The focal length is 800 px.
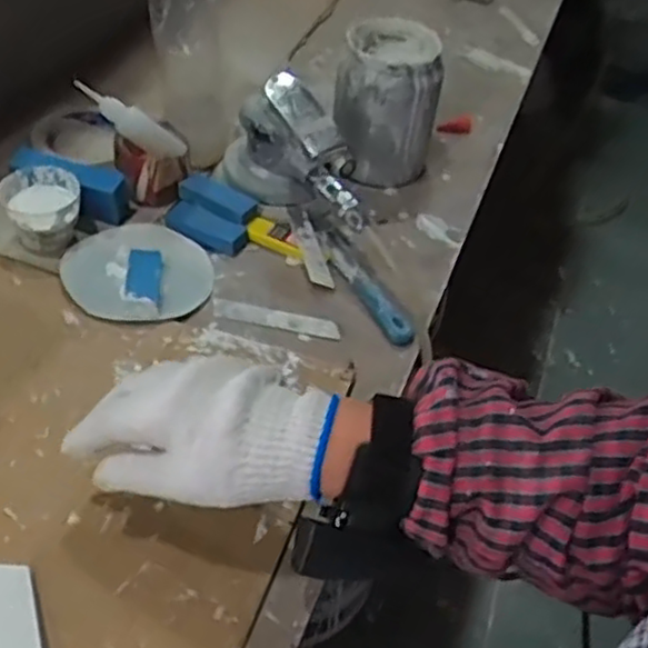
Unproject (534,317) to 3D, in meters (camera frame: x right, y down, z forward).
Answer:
(0.508, -0.016, 1.937)

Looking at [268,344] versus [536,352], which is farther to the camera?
[536,352]

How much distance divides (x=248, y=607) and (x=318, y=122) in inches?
15.54

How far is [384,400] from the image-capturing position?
439mm

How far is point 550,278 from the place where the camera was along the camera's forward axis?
6.171ft

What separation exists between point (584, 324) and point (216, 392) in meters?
1.712

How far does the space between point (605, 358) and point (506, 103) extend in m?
1.274

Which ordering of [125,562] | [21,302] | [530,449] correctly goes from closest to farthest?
[530,449], [125,562], [21,302]

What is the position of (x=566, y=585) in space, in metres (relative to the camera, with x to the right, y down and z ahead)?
(0.125, 0.135, 0.411)

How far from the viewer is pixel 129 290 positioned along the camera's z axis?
0.605 metres

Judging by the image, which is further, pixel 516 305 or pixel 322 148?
pixel 516 305

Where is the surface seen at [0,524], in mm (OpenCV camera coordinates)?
(-196, 121, 479)

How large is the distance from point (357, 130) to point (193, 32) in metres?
0.168

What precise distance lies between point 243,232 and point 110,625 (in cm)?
35.4

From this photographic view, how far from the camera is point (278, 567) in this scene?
1.575ft

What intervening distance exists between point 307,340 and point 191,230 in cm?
15.7

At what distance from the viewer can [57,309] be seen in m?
0.608

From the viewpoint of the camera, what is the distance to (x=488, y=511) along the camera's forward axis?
400mm

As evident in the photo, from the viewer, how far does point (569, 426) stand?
407 mm

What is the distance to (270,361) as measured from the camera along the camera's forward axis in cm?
59.6

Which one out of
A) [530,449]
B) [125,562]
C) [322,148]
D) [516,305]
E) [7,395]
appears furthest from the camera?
[516,305]

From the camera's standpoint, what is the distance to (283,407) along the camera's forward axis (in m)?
0.421

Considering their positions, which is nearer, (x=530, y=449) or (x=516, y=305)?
(x=530, y=449)
